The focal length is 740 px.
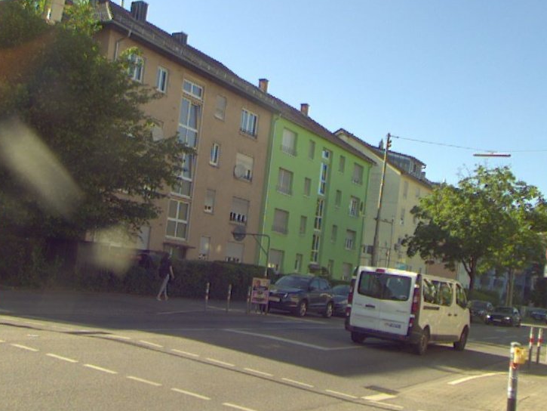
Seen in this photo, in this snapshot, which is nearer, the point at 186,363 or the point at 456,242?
the point at 186,363

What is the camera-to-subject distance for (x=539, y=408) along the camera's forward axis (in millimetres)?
11611

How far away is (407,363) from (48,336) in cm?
831

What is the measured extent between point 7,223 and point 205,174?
131ft

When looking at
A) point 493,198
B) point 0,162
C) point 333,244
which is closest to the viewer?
point 0,162

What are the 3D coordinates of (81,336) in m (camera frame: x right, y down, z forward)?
(-3.33, 2.18, 12.58)

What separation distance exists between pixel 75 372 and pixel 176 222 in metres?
33.3

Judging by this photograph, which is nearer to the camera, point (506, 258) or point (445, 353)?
point (445, 353)

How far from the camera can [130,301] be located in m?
24.3

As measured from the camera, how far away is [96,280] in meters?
25.4

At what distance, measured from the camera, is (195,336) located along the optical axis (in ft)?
50.1

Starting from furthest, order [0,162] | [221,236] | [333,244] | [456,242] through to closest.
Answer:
[333,244] > [456,242] > [221,236] > [0,162]

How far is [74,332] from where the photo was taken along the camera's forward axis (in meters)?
13.4

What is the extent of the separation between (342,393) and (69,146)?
15.5 m

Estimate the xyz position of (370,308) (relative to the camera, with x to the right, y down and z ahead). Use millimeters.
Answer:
(2328, 2426, 18353)

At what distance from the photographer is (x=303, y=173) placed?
182 ft

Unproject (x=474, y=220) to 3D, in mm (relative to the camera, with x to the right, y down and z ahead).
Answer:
(13337, 1085, 51712)

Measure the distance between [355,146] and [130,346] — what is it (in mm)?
67058

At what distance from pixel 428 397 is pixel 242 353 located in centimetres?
344

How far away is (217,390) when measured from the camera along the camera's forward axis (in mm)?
9230

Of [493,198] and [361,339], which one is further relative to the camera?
[493,198]

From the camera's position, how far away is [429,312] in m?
18.8

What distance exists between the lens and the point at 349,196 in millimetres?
63257
